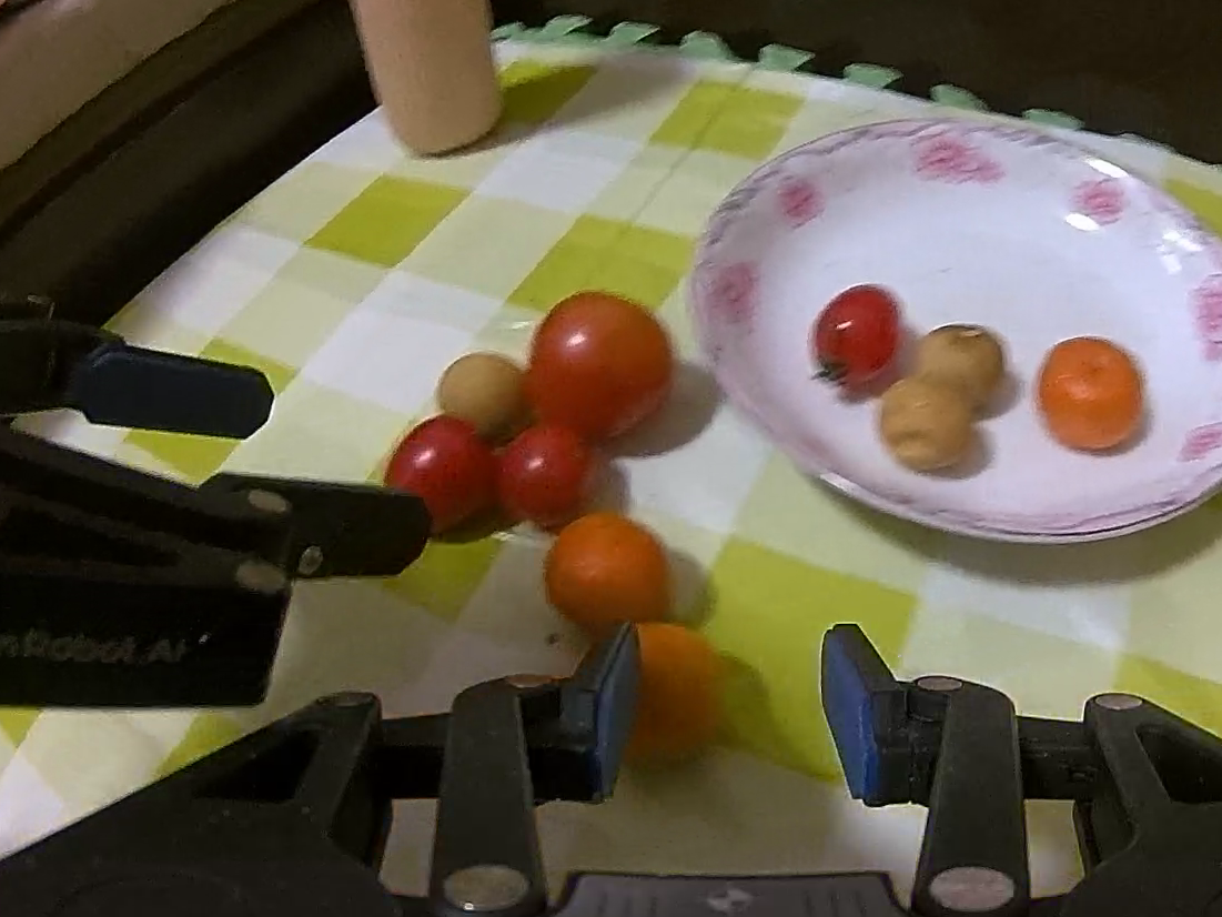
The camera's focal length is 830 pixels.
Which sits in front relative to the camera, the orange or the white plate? The orange
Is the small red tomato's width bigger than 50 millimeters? No
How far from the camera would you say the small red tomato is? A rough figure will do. Approx. 234 millimeters
